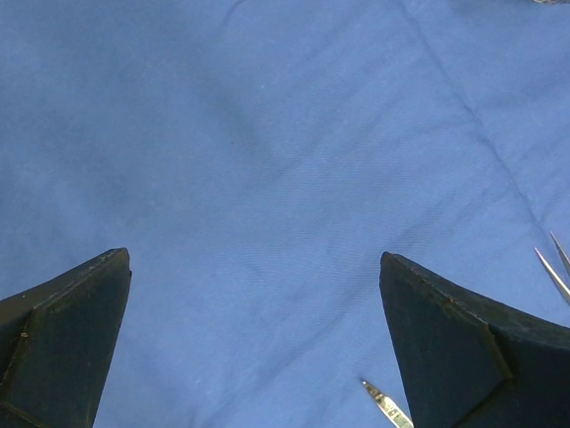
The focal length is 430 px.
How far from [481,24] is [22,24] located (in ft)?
0.826

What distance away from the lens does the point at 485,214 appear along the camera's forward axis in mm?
290

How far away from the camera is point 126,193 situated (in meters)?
0.240

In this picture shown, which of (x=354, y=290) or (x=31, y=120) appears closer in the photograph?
(x=31, y=120)

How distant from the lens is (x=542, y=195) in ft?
0.964

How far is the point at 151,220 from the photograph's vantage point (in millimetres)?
248

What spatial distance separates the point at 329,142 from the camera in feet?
0.837

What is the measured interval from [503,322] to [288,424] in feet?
0.863

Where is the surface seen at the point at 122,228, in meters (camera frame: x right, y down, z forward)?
(-0.095, 0.009, 0.246)

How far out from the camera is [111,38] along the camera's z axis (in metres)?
0.215

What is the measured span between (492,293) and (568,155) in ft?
0.343

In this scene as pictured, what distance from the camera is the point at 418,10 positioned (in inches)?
9.54

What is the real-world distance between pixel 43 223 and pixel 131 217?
0.049 meters

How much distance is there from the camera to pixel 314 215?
267 millimetres

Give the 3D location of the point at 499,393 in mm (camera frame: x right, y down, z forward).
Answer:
(38, 32, 79)

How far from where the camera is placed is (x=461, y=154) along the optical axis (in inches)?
10.77

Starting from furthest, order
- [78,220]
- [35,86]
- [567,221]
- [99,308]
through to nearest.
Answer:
[567,221]
[78,220]
[35,86]
[99,308]

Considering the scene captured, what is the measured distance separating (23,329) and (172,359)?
0.692ft

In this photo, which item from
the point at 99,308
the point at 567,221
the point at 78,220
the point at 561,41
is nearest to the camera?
the point at 99,308

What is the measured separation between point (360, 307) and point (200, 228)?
121 millimetres

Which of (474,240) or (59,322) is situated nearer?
(59,322)

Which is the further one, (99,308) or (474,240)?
(474,240)

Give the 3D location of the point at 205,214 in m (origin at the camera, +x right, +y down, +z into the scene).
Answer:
(-0.047, 0.001, 0.253)
